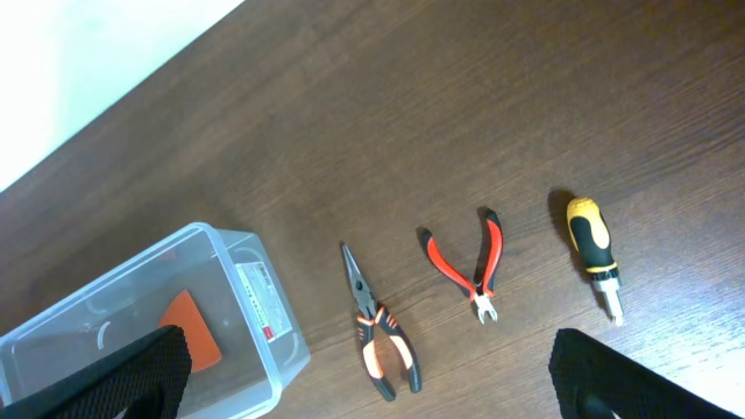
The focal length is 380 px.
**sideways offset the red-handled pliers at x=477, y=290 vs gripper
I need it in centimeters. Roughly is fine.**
11 centimeters to the right

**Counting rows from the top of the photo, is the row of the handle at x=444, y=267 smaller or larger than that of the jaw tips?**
Smaller

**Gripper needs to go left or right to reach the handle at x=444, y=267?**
Right

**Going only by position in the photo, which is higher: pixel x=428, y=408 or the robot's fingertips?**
The robot's fingertips

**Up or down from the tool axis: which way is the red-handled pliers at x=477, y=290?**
Down

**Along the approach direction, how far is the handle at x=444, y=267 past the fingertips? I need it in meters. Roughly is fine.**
Approximately 0.25 meters

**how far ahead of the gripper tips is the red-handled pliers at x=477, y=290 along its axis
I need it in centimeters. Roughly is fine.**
Approximately 23 centimeters

